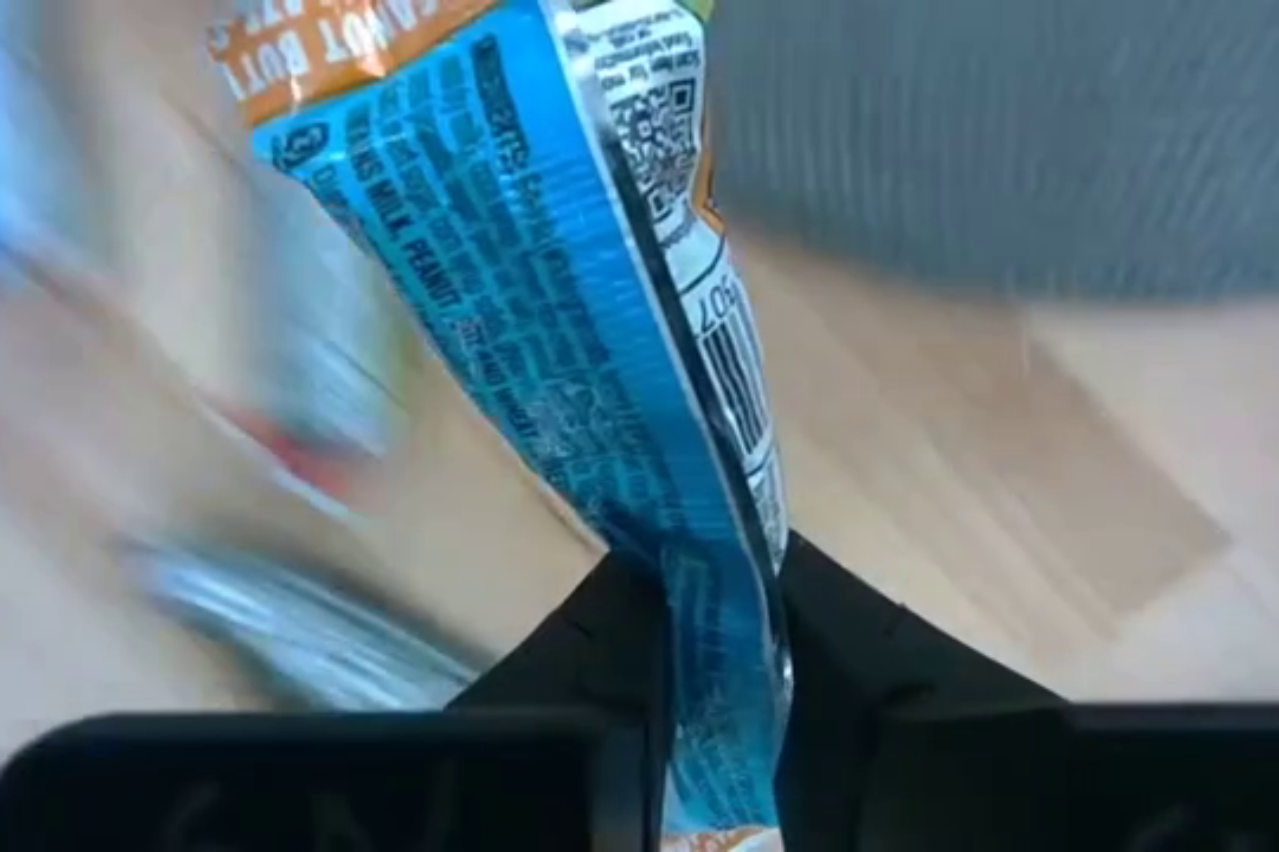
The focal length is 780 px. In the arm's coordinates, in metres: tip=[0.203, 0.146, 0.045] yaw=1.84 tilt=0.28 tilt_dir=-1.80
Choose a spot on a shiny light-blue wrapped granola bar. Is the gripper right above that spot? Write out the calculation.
Shiny light-blue wrapped granola bar: pixel (581, 332)
Spot straight below the gripper: (724, 555)
Gap right in the image: about -0.009 m
Gap up in the image: about 0.036 m
Image right, in the arm's axes = (cos(yaw), sin(yaw)) = (cos(1.84), sin(1.84)) = (-0.266, 0.964)
Image up, in the arm's axes = (-sin(yaw), cos(yaw)) = (-0.964, -0.266)
Move = gap right * image right + gap up * image up = -0.009 * (-0.266, 0.964) + 0.036 * (-0.964, -0.266) = (-0.032, -0.018) m
Goal = tip + move = (0.203, 0.146) + (-0.032, -0.018) = (0.171, 0.128) m
Length of the move = sqrt((-0.032)^2 + (-0.018)^2) = 0.037 m
Lined up (within 0.02 m)? 0.037 >= 0.02, so no
